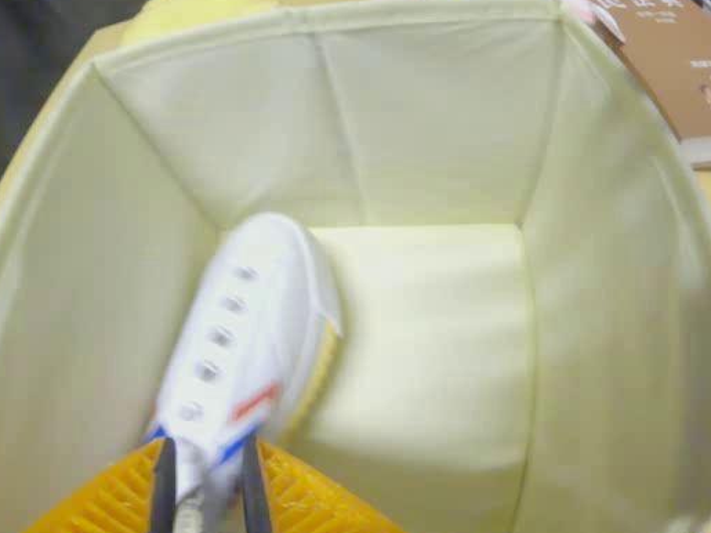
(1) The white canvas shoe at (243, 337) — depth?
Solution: I'd say 15.8 centimetres.
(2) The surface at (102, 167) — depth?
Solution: I'd say 15.7 centimetres.
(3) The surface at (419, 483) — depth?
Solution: I'd say 20.4 centimetres.
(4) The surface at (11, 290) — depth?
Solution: I'd say 11.2 centimetres.
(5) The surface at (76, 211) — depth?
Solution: I'd say 14.4 centimetres.
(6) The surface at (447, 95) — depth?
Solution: I'd say 16.5 centimetres.
